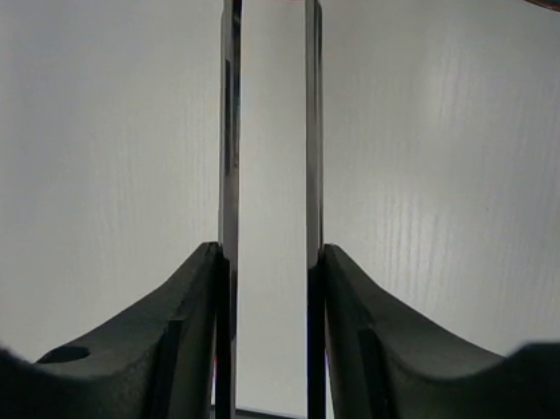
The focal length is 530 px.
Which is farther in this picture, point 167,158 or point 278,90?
point 167,158

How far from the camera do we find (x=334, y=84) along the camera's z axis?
31.2 centimetres

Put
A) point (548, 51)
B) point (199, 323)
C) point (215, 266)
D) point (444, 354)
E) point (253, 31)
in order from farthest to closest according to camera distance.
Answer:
1. point (253, 31)
2. point (548, 51)
3. point (215, 266)
4. point (199, 323)
5. point (444, 354)

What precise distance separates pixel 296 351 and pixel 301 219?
0.100 meters

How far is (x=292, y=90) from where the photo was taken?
31.9cm

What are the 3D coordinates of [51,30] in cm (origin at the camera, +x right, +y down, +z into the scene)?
(-15.1, -11.9, 33.9)

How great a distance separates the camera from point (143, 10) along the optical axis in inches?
12.69

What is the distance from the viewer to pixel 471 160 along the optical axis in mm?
309

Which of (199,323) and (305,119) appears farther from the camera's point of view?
(305,119)

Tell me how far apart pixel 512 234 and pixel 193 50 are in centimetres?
22.7

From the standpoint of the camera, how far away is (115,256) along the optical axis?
15.07 inches

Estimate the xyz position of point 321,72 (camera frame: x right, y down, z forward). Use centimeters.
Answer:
(2.5, -8.1, 30.8)

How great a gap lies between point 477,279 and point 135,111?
0.246m

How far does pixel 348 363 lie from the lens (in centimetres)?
9.4

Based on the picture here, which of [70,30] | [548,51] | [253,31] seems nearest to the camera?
[548,51]

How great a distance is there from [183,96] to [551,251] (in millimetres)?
247

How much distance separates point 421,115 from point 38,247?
293 millimetres

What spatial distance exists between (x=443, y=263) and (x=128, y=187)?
0.709ft

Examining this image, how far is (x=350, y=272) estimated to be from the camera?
0.119 metres

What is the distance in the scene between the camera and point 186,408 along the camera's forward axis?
0.294ft

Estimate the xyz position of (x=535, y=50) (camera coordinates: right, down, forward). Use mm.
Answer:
(140, -88, 283)

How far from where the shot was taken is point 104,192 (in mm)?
368

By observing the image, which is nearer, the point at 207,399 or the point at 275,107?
the point at 207,399
